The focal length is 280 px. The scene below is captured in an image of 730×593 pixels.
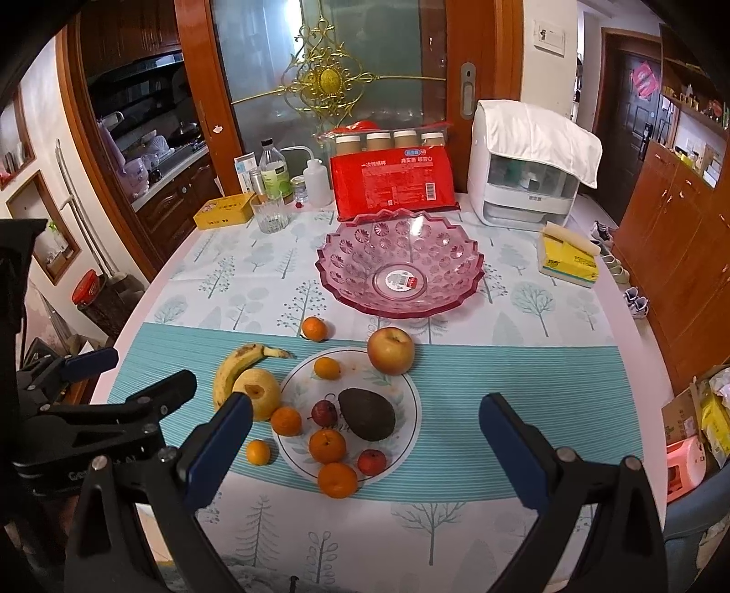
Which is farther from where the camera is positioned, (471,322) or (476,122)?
(476,122)

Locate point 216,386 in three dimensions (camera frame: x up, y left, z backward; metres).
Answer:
(-0.107, 0.221, -0.359)

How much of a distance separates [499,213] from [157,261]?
61.70 inches

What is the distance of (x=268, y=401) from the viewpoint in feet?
1.079

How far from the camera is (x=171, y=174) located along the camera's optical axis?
1223 mm

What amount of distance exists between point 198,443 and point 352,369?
1.087 ft

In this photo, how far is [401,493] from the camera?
286mm

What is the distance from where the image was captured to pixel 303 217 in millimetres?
675

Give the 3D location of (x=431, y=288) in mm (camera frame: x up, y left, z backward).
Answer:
(44, -115, -480)

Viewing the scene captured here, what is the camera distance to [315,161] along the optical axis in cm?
61.8

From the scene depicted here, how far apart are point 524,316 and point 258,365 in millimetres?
455

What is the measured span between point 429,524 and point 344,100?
2.898 ft

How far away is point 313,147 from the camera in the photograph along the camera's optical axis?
703 millimetres

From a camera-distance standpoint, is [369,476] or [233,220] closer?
[369,476]

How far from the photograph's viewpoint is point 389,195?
0.590 meters

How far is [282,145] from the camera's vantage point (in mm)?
696

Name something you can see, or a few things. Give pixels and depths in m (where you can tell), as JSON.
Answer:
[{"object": "red apple", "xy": [390, 351], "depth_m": 0.350}, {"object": "yellow pear", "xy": [258, 392], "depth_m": 0.336}, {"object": "avocado", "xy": [367, 413], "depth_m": 0.307}, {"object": "banana", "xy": [232, 365], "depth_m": 0.383}, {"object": "white plate", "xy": [401, 378], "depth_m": 0.385}, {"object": "empty pink glass bowl", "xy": [401, 264]}]

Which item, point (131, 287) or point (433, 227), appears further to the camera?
point (131, 287)
